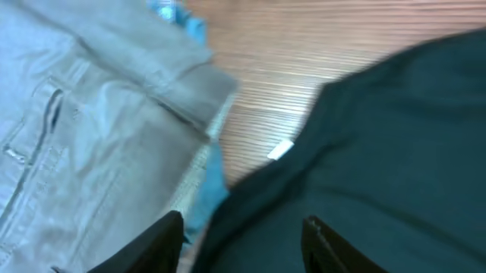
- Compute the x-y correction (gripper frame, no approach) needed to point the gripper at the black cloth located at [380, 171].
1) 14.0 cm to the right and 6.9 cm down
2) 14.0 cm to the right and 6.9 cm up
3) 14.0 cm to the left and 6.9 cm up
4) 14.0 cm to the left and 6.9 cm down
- 1
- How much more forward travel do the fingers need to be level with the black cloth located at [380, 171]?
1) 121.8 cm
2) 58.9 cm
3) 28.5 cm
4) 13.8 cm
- 4
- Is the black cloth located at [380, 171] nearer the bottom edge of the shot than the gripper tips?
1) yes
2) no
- 2
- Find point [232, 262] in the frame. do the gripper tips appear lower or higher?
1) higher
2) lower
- 1
